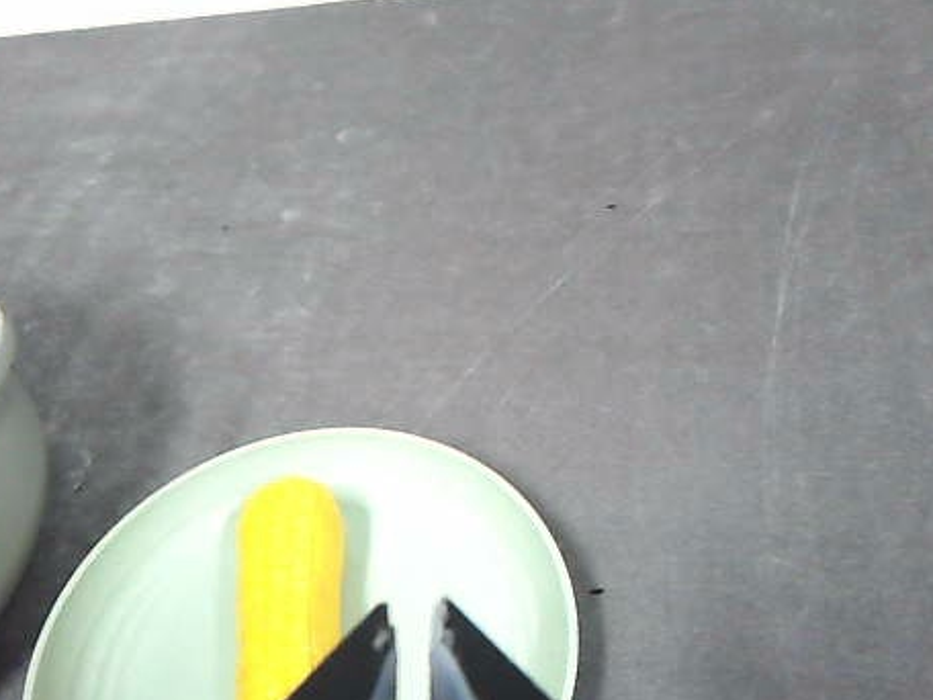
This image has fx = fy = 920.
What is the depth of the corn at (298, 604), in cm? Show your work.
Real size ≈ 3.8 cm
Opposite edges: (240, 604), (340, 604)
Size in the image = 340 - 240 = 100 px
Depth = focal length × real size / size in the image = 920 × 3.8 / 100 = 35.0 cm
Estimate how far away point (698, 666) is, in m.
0.329
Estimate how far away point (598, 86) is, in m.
0.587
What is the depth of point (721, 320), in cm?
43.7
